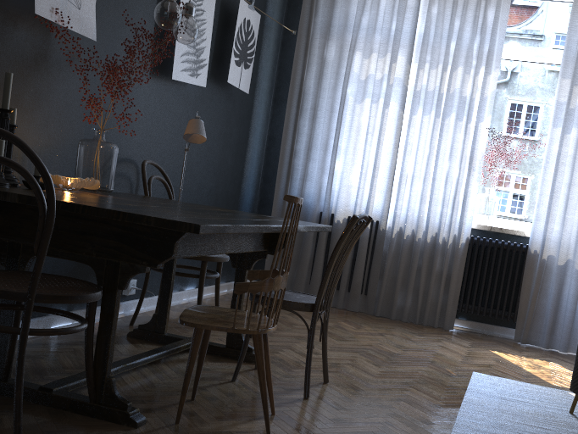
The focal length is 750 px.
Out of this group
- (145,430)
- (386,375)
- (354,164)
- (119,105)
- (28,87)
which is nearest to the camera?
(145,430)

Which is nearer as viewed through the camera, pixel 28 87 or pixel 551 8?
pixel 28 87

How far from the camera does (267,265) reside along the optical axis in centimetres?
611

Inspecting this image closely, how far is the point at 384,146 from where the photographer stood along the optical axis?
5.89 metres

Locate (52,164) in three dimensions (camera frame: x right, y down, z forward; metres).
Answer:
(-1.11, -0.24, 3.64)

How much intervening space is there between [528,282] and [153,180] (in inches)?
112

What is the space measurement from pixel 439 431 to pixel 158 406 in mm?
1118

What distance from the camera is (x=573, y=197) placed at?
5.39 m

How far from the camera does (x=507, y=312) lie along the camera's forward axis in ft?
18.4

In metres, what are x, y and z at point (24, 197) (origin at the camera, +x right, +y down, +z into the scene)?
(-0.85, -0.06, 2.46)

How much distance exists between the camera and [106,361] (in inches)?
101

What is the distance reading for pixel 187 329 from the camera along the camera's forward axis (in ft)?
14.1

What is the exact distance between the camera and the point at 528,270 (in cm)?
551

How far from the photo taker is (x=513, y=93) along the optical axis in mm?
5941

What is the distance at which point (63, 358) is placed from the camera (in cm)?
328

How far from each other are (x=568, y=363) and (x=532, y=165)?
1669 mm

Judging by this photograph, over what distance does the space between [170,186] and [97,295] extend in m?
2.11

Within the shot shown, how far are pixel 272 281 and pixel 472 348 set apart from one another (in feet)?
9.22

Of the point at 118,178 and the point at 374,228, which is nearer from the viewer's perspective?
the point at 118,178

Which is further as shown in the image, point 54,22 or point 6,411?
point 54,22

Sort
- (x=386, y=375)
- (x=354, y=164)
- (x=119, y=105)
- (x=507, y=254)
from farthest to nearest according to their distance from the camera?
(x=354, y=164) > (x=507, y=254) > (x=119, y=105) > (x=386, y=375)

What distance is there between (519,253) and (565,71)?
4.46 feet

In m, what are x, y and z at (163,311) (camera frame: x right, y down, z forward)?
(-0.64, 0.48, 3.85)
